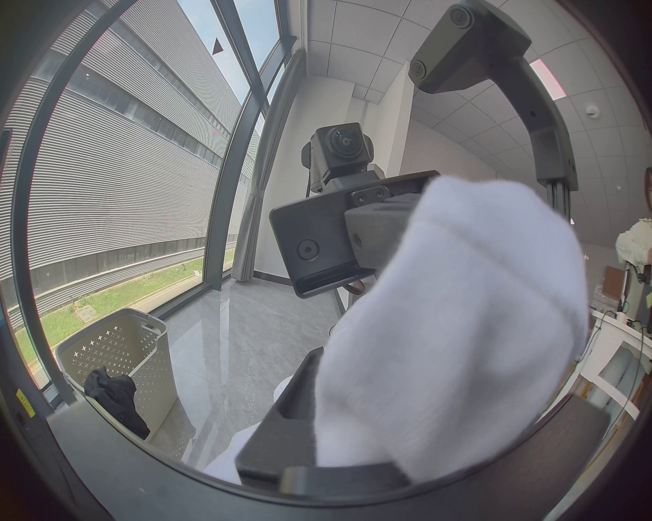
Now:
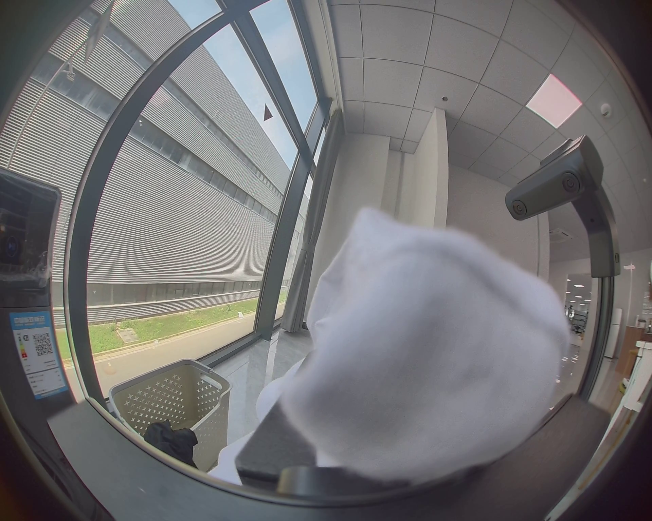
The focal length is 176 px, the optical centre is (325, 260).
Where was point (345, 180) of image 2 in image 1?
[300, 123]
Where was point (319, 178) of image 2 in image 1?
[271, 118]
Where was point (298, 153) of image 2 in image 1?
[250, 91]
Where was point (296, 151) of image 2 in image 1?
[248, 88]
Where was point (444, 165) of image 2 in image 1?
[405, 116]
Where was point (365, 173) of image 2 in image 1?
[323, 117]
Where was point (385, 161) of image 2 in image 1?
[346, 107]
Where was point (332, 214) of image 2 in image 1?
[285, 158]
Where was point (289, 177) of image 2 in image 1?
[238, 116]
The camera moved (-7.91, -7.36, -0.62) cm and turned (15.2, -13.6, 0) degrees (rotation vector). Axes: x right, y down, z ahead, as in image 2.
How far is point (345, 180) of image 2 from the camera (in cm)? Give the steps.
In image 1: (300, 123)
Lens distortion: too large to triangulate
Depth ≈ 214.8 cm
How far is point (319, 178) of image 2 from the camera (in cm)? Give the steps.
In image 1: (271, 118)
Lens distortion: too large to triangulate
Depth ≈ 185.1 cm
